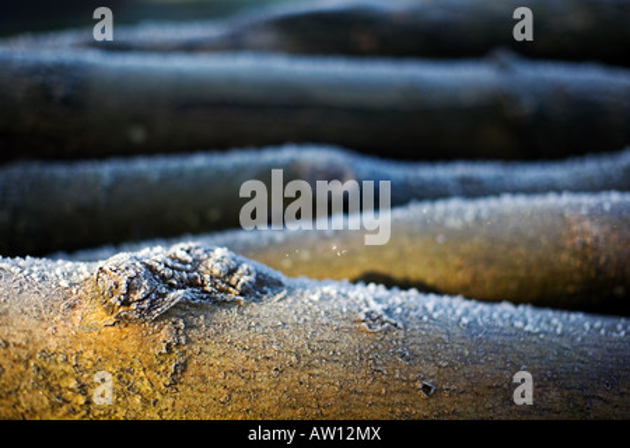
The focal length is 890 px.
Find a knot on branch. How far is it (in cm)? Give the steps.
Location: (178, 280)
Edge pixels: (95, 286), (277, 275)
Apparent span = √((277 - 95)² + (286 - 275)²) = 182 px
Actual span ≈ 5.8 cm
Depth = focal length × actual span / apparent span = 890 × 5.8 / 182 = 28.4 cm
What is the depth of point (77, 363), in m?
0.267
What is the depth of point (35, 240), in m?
0.413
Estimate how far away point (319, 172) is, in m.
0.423
